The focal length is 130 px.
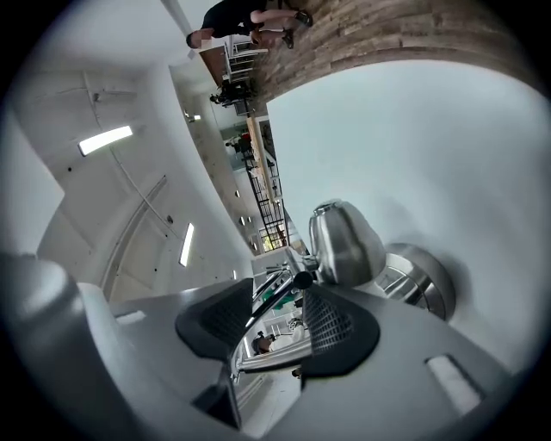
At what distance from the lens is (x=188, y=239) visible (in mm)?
2679

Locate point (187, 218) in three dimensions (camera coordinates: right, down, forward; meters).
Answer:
(-3.132, 0.029, 3.896)

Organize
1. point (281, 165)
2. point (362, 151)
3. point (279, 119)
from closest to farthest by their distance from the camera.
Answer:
point (362, 151)
point (279, 119)
point (281, 165)

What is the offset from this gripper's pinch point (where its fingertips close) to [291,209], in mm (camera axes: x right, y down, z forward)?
(83, -98, 635)

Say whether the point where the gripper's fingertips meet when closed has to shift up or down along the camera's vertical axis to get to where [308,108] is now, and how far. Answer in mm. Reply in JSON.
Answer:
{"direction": "up", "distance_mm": 292}

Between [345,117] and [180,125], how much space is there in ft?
13.167

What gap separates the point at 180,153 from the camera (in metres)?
2.828

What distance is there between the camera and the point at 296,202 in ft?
2.027

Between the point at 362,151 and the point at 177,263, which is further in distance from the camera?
the point at 177,263

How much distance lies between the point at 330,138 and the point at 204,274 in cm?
532.6

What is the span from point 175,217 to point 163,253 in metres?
1.166

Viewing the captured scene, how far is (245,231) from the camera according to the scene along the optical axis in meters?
5.924

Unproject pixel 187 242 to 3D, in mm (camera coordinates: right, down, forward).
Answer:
(-2094, 575, 2578)

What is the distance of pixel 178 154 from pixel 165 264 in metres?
2.931

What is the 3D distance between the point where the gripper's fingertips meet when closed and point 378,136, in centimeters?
20.6

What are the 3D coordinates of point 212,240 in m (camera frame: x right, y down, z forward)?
(-2.905, 1.022, 5.253)

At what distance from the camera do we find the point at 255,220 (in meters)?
5.959

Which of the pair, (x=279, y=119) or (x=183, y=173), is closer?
(x=279, y=119)

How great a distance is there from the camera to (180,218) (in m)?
3.490

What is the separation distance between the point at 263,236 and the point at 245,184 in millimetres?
2536

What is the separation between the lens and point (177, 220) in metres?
3.322

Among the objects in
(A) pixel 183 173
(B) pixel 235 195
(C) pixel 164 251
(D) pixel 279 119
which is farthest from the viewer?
(B) pixel 235 195

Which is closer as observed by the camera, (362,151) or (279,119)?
(362,151)

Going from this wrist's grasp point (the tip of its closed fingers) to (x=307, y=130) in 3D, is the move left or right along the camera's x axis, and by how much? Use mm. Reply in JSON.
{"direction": "right", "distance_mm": 80}

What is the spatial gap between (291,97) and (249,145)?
3795 mm

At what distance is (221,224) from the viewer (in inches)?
195.47

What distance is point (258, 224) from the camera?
603.0 centimetres
